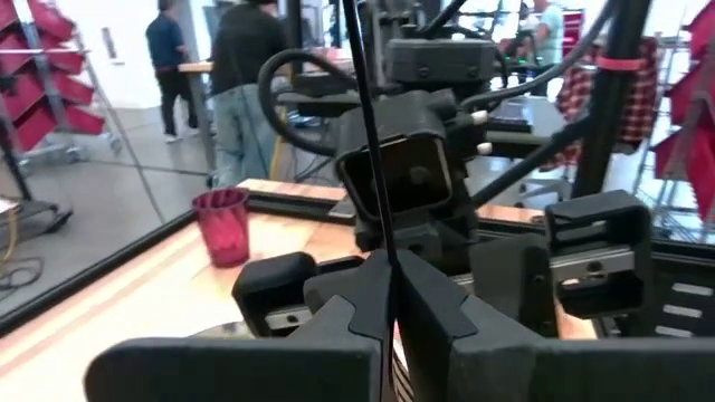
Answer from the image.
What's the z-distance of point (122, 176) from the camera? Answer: approx. 3.66 m
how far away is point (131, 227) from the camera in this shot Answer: approx. 2.65 m
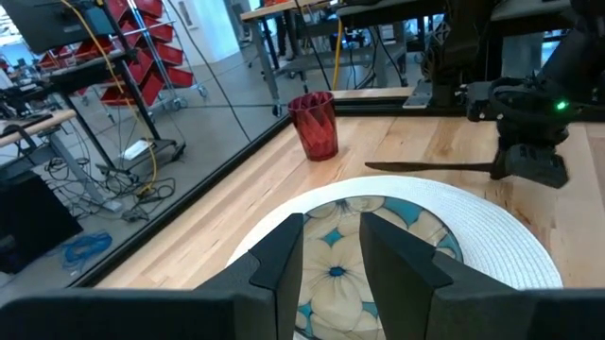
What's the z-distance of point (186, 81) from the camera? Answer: approx. 4.07 m
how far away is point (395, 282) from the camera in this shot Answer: approx. 0.08 m
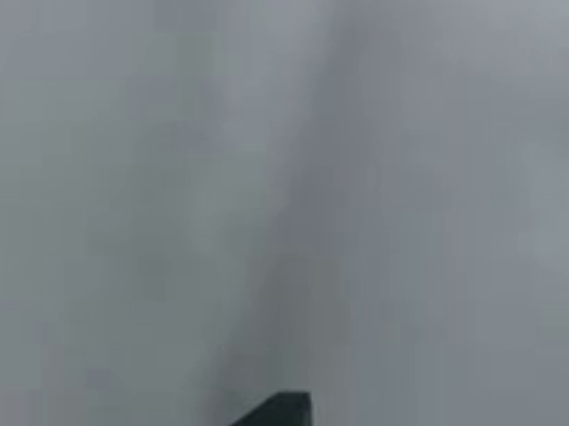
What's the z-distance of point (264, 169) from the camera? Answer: approx. 0.13 m
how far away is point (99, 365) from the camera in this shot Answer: approx. 0.13 m
